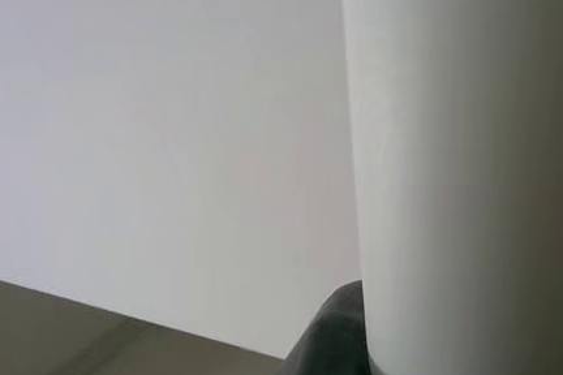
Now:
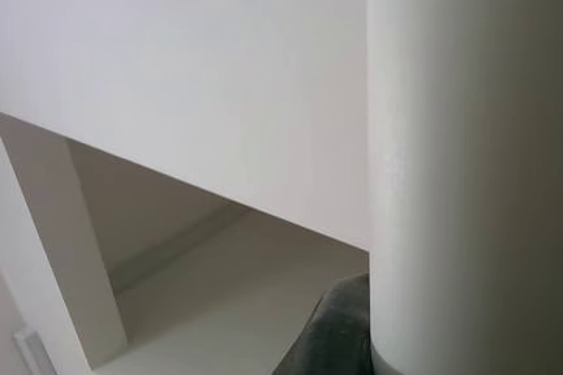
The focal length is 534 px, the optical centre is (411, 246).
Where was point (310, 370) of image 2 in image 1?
on the gripper
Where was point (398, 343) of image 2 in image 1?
moved
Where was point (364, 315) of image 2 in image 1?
on the gripper
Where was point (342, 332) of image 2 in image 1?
on the gripper
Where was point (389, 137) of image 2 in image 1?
moved
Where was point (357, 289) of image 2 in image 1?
on the gripper
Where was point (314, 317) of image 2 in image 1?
on the gripper
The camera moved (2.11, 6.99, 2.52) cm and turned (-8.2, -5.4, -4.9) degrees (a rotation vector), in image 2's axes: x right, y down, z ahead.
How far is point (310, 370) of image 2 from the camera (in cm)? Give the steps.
Match in image 1: it moves with the camera, so can't triangulate
Depth by eye ≈ 6.4 cm
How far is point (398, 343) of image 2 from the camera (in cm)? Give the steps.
Match in image 1: it moved, so can't triangulate
Depth by eye ≈ 6.3 cm
